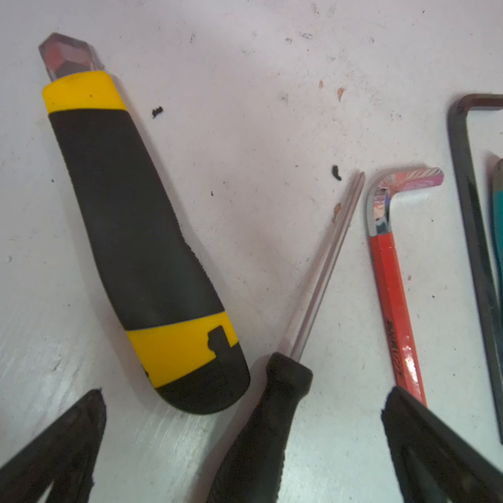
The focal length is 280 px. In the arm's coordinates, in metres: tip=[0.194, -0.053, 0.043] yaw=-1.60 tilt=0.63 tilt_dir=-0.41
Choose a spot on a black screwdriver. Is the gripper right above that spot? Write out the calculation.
Black screwdriver: pixel (272, 414)
Spot straight below the gripper: (226, 388)
Gap right in the image ≈ 0.019 m
Gap up in the image ≈ -0.011 m
Image right, in the arm's axes = (cos(yaw), sin(yaw)) = (cos(-1.60), sin(-1.60)) = (-0.029, -1.000)
Image up, in the arm's axes = (-sin(yaw), cos(yaw)) = (1.000, -0.029)
Move = gap right × image right + gap up × image up = 0.019 × (-0.029, -1.000) + (-0.011) × (1.000, -0.029) = (-0.012, -0.019) m
Goal = tip + move = (0.194, -0.053) + (-0.012, -0.019) = (0.182, -0.072) m
Distance to move = √((-0.012)² + (-0.019)²) = 0.022 m
Lined up (within 0.02 m)? 0.022 ≥ 0.02, so no
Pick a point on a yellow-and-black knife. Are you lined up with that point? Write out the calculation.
Yellow-and-black knife: pixel (141, 244)
Spot straight below the gripper: (226, 388)
Gap right in the image ≈ -0.035 m
Gap up in the image ≈ 0.054 m
Image right, in the arm's axes = (cos(yaw), sin(yaw)) = (cos(-1.60), sin(-1.60)) = (-0.029, -1.000)
Image up, in the arm's axes = (-sin(yaw), cos(yaw)) = (1.000, -0.029)
Move = gap right × image right + gap up × image up = -0.035 × (-0.029, -1.000) + 0.054 × (1.000, -0.029) = (0.055, 0.033) m
Goal = tip + move = (0.194, -0.053) + (0.055, 0.033) = (0.249, -0.020) m
Distance to move = √(0.055² + 0.033²) = 0.064 m
Lined up (within 0.02 m)? 0.064 ≥ 0.02, so no
